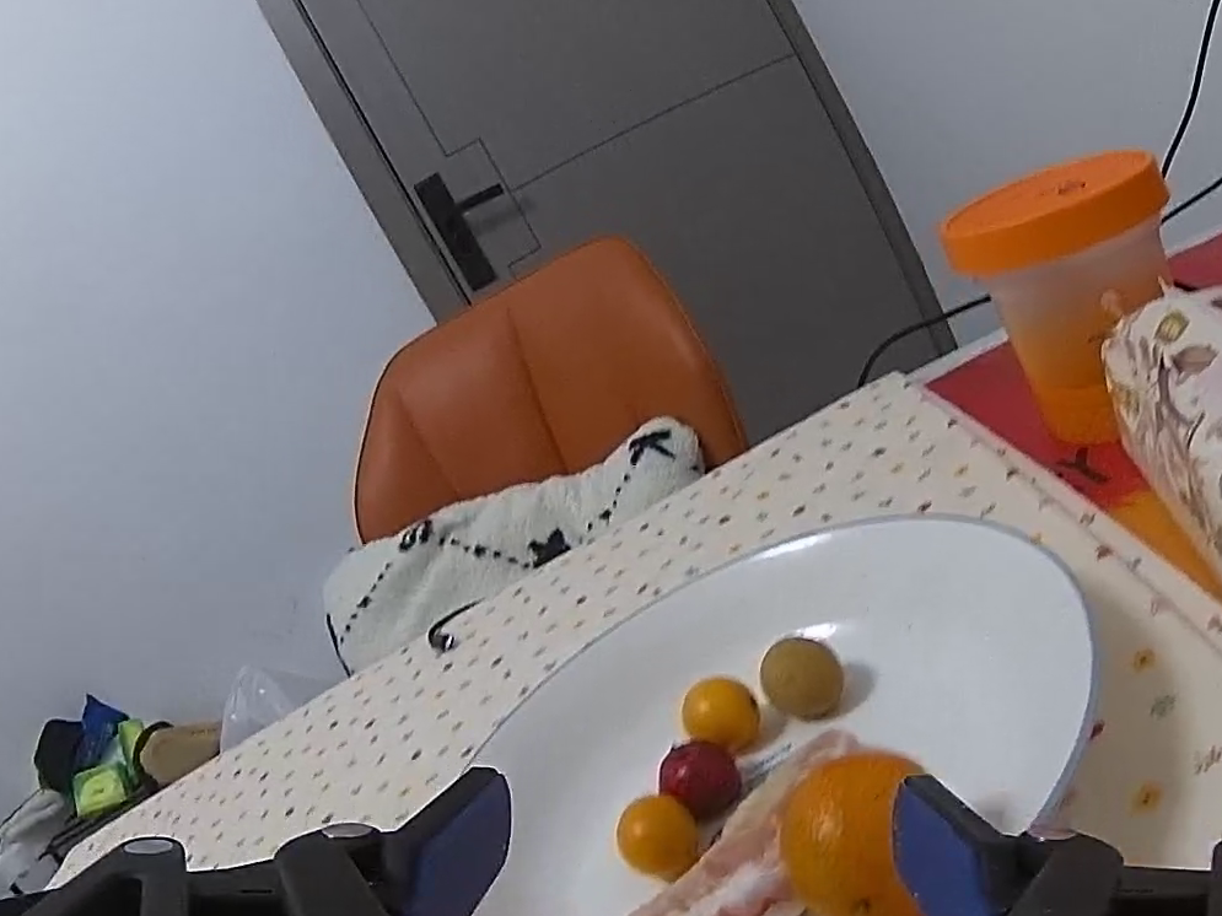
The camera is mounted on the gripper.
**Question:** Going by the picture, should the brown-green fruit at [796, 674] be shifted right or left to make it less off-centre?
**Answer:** left

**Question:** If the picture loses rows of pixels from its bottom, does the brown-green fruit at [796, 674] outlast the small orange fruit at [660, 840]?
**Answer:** yes

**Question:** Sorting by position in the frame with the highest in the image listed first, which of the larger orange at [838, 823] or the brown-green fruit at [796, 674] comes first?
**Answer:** the brown-green fruit

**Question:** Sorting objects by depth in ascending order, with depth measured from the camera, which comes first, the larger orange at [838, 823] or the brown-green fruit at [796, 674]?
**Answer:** the larger orange

